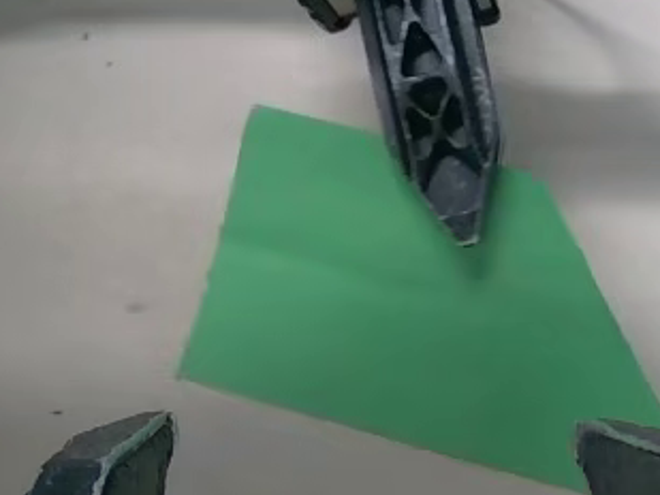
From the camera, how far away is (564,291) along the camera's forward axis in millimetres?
231

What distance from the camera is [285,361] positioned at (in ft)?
0.670

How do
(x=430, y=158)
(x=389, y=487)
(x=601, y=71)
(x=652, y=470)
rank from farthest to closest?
(x=601, y=71) → (x=430, y=158) → (x=389, y=487) → (x=652, y=470)

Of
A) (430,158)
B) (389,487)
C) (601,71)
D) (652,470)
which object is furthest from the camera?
(601,71)

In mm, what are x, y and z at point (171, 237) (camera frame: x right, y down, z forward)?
(-43, -2, 227)

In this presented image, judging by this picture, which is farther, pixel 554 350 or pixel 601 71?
pixel 601 71

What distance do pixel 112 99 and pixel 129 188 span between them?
1.51 inches

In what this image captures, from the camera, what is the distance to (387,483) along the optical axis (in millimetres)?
186

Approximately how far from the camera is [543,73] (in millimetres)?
294

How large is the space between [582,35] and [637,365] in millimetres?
145

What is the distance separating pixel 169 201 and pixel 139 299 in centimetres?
3.5

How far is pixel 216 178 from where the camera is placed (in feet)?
0.800

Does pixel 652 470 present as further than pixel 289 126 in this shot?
No

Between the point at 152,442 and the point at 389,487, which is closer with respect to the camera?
the point at 152,442

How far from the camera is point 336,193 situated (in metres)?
0.244

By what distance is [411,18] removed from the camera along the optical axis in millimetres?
228

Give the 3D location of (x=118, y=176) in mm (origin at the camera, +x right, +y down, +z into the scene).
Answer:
(-60, -20, 240)

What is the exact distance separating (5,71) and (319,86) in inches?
3.81

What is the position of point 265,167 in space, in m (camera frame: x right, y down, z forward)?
(-0.019, -0.023, 0.248)

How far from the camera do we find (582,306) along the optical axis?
22.8 centimetres

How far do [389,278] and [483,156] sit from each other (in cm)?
4.3

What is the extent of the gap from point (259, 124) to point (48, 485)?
19.5 centimetres

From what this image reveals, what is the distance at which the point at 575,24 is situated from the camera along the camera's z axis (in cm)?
31.7
